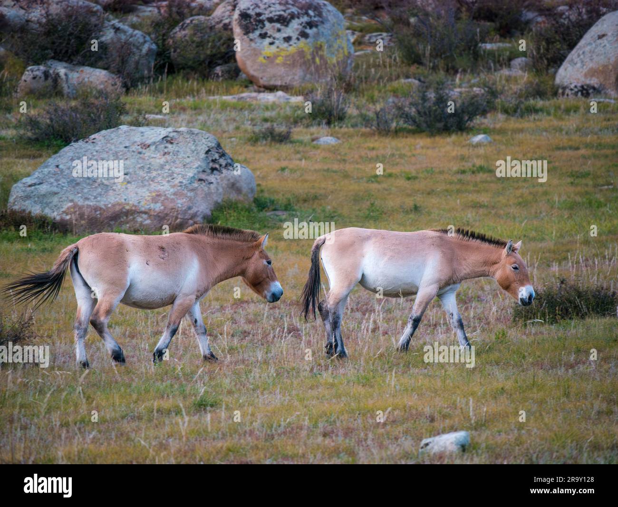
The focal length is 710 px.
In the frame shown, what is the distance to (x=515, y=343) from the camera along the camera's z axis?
31.4 feet

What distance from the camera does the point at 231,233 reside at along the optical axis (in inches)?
375

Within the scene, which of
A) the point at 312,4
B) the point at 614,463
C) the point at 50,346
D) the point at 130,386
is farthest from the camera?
the point at 312,4

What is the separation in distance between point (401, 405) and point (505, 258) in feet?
10.4

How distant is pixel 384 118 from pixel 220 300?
11.8m

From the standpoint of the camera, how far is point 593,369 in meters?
8.30

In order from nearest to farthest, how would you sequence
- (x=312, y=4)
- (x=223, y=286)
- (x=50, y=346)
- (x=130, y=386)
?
(x=130, y=386) < (x=50, y=346) < (x=223, y=286) < (x=312, y=4)

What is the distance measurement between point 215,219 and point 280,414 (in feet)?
29.5

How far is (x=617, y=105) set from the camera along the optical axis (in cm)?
2312

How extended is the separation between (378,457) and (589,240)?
10.1 meters

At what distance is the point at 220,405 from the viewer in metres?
7.29

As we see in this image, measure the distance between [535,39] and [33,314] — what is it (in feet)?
81.5

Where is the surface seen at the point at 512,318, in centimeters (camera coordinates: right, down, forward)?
(309, 98, 1078)

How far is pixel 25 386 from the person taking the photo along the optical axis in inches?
306

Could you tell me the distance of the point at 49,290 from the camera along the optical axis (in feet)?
29.1

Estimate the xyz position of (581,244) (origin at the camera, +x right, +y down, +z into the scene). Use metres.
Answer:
(5.45, -0.18, 14.26)

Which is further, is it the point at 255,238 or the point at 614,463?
the point at 255,238

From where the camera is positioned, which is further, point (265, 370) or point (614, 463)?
point (265, 370)

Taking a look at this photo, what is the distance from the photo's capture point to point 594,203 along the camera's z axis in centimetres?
1650

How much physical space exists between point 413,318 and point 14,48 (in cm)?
2362

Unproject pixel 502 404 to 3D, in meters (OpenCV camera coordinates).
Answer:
(1.95, 1.53, 7.19)

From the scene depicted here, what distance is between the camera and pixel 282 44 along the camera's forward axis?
26812 mm

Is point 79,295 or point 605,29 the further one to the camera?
point 605,29
